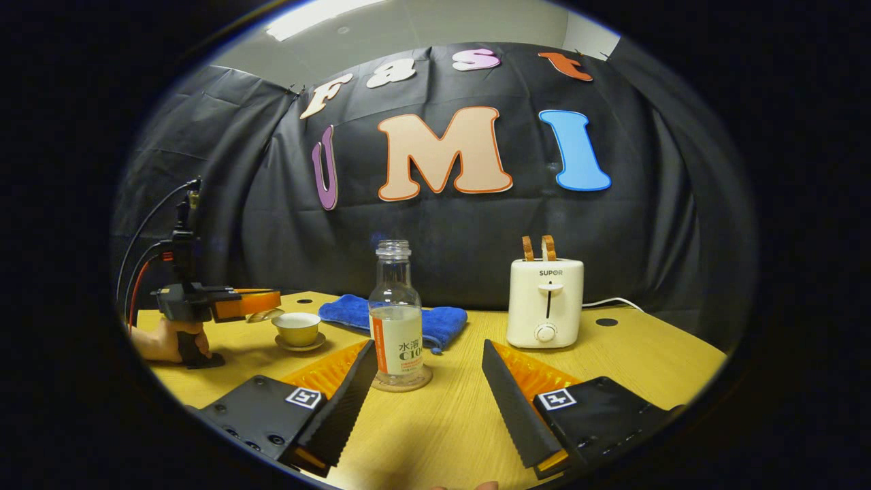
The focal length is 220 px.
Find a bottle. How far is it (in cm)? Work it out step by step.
Position in the image: (395, 298)
Edges: (368, 314), (421, 312)
Apparent span = √((421 - 368)² + (314 - 312)²) = 53 px
True span ≈ 6.2 cm
Distance = focal length × true span / apparent span = 220 × 6.2 / 53 = 25.7 cm
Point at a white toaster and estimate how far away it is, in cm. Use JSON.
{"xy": [546, 293], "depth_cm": 30.6}
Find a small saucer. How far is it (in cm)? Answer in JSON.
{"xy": [316, 344], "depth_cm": 30.9}
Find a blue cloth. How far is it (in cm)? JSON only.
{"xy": [443, 320], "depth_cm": 42.6}
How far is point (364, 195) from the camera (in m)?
0.658
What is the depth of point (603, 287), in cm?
46.9
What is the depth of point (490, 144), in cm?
52.4
